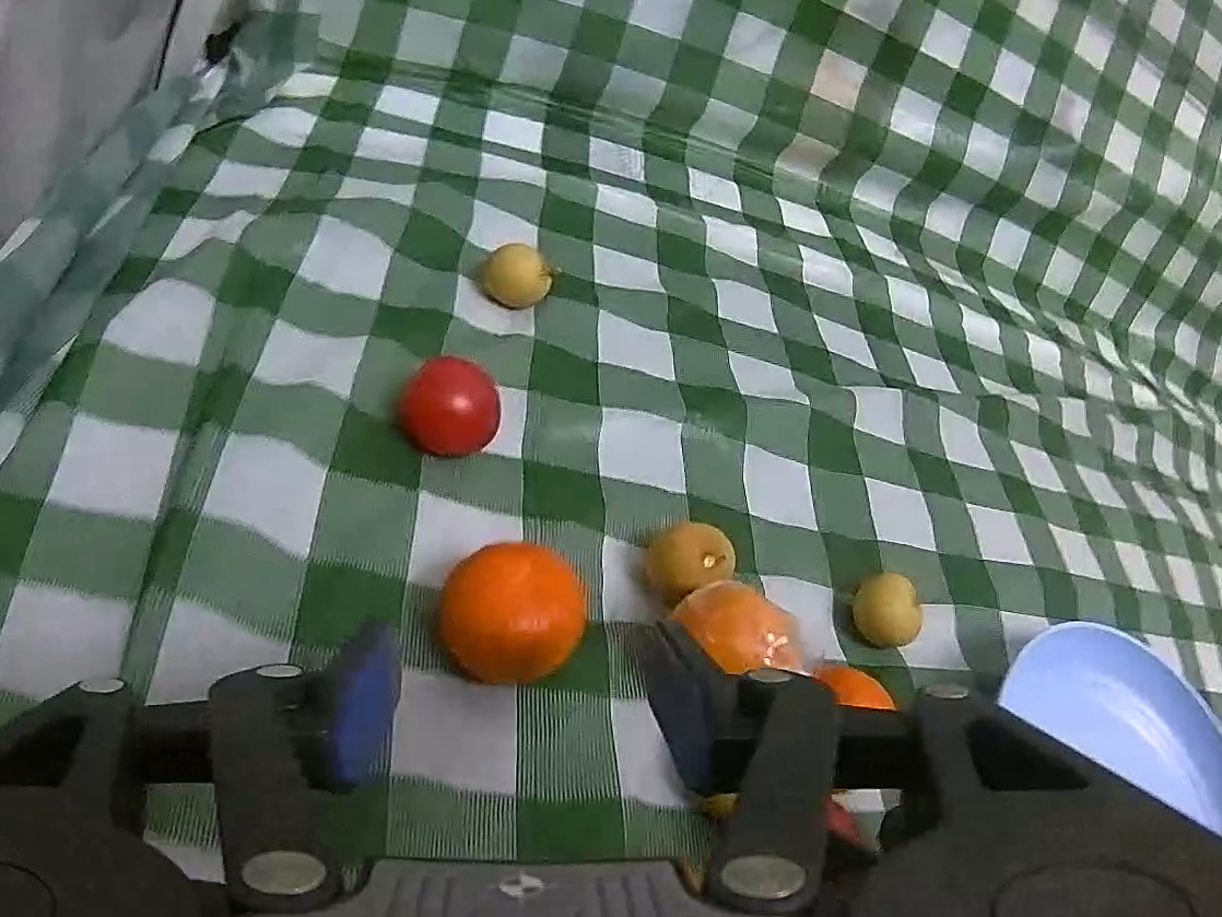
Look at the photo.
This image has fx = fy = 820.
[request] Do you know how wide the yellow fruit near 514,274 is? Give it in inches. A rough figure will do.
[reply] 1in, roughly.
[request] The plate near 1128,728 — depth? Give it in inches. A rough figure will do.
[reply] 10in.
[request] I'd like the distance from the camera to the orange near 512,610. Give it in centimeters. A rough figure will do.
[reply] It's about 20cm away.
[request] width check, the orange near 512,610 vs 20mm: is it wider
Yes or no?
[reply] yes
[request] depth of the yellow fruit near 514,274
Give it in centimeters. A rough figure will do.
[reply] Maybe 31cm.
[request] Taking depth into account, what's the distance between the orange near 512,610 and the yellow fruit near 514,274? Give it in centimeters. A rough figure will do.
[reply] They're about 15cm apart.
